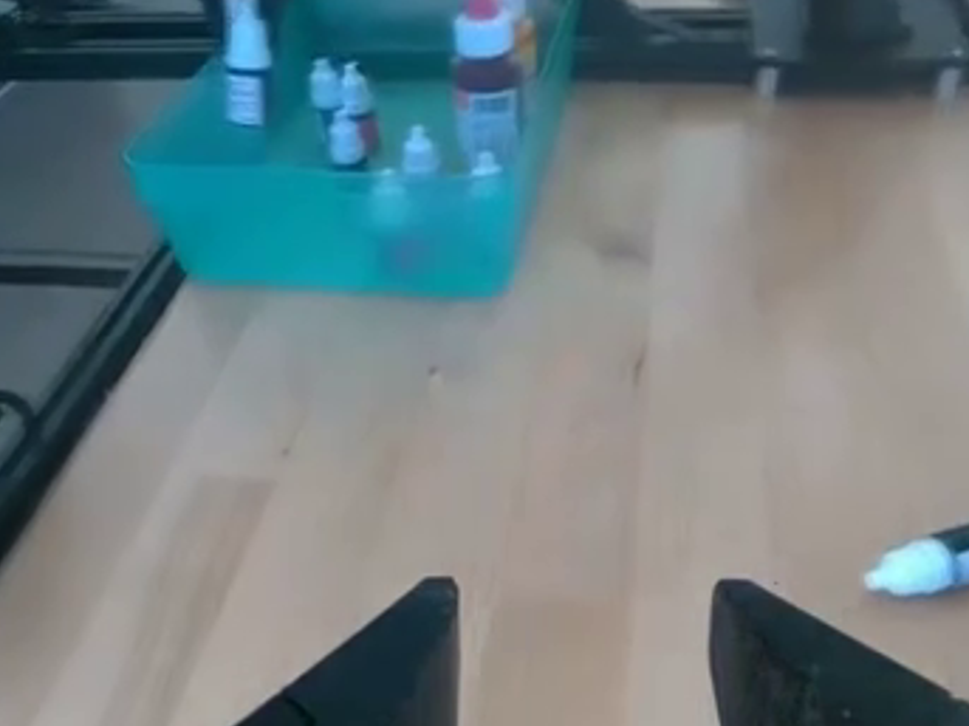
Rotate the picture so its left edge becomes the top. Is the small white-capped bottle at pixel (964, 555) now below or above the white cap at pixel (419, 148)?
below

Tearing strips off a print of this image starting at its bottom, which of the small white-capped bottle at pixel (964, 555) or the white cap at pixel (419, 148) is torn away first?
the small white-capped bottle

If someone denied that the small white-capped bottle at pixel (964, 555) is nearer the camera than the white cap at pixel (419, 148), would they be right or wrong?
wrong

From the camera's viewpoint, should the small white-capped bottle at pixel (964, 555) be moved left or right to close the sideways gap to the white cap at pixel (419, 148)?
left

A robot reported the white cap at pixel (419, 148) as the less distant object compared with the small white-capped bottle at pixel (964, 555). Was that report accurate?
no

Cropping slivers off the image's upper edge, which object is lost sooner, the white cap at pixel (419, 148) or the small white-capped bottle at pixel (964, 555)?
the white cap

